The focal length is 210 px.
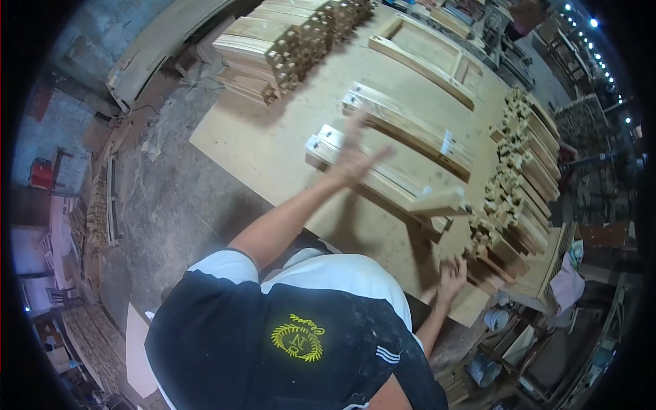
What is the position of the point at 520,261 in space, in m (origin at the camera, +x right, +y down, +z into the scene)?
(0.590, 0.167, 0.438)

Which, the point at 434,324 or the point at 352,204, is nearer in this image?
the point at 434,324

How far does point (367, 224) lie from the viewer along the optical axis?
1.930 ft

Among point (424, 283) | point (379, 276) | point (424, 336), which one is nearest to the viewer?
point (379, 276)

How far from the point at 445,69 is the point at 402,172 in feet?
1.778

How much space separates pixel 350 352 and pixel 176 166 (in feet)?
6.043

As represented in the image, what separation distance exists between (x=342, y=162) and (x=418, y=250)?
1.209 feet

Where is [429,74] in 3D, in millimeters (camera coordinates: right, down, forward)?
(365, -495, 597)

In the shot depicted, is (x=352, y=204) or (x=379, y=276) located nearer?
(x=379, y=276)

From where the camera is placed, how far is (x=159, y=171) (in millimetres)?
1374

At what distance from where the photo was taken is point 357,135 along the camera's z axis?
381mm

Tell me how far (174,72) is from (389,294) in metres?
2.570

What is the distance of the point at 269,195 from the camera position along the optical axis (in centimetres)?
57.7

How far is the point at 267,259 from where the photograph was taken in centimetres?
35.0

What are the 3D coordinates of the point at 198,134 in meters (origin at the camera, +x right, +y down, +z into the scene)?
(-0.463, -0.258, 0.595)

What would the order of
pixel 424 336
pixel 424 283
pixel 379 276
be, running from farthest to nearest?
pixel 424 283 → pixel 424 336 → pixel 379 276

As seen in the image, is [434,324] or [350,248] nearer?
[434,324]

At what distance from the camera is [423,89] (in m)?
0.621

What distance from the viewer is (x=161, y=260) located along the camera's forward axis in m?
1.367

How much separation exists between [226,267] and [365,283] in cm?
20.5

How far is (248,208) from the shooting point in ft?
4.534

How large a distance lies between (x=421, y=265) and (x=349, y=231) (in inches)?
9.66

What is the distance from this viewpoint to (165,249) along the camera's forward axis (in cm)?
137.4
